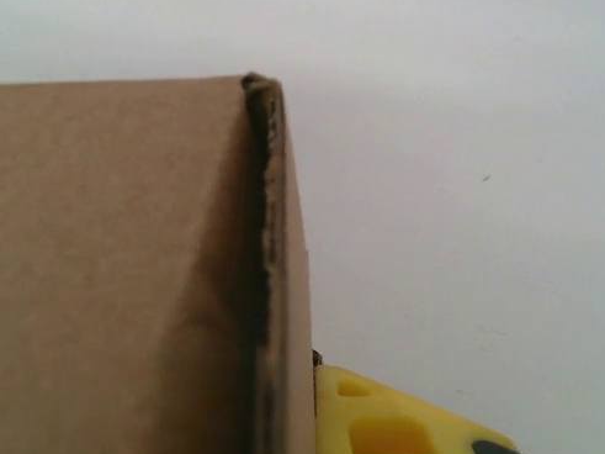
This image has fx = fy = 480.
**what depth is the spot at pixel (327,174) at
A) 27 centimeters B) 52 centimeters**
A

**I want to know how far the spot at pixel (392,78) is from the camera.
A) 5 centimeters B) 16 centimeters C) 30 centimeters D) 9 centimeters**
C

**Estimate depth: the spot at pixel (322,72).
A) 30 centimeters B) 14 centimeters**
A

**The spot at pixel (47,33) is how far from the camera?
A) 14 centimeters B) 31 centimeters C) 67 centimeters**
B

